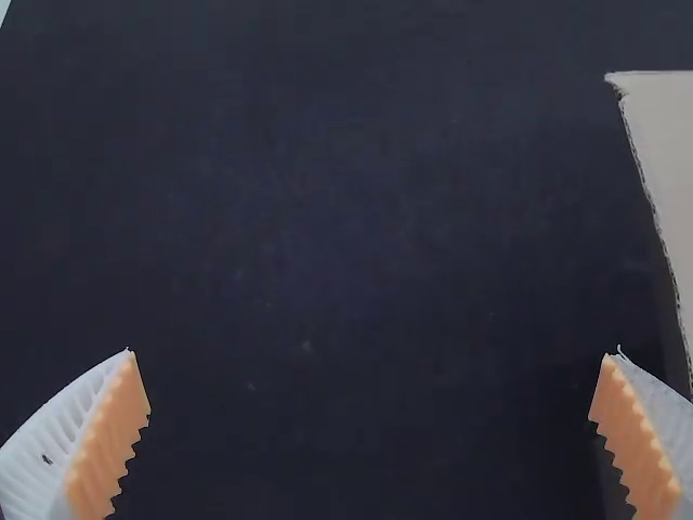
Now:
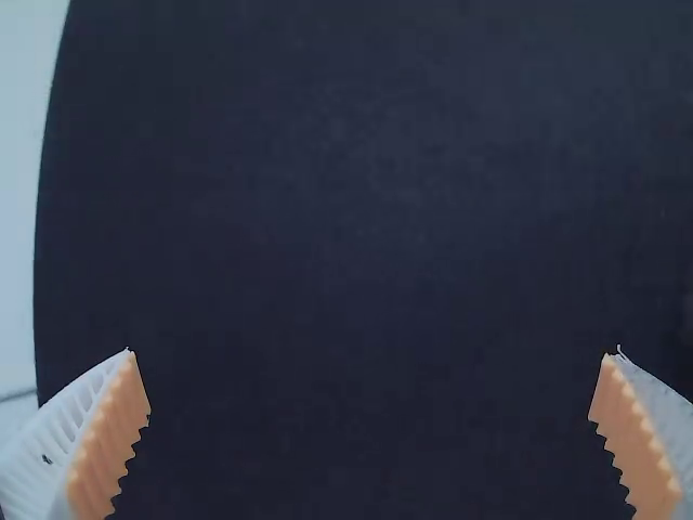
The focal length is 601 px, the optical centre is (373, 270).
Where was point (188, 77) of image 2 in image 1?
[84, 147]
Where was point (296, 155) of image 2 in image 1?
[182, 255]
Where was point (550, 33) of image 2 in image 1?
[473, 126]
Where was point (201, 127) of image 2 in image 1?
[91, 208]
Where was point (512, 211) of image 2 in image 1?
[408, 341]
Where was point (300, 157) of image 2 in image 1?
[186, 258]
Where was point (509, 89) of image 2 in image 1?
[418, 194]
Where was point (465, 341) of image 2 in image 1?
[348, 479]
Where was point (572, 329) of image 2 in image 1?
[464, 473]
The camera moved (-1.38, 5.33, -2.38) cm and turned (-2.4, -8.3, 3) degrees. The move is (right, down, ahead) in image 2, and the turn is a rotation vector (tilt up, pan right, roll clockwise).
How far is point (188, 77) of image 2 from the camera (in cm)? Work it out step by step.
In image 1: (84, 147)
Lens distortion: too large to triangulate
Depth ≈ 41.3 cm
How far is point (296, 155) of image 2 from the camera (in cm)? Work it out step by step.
In image 1: (182, 255)
Lens distortion: too large to triangulate
Depth ≈ 36.4 cm
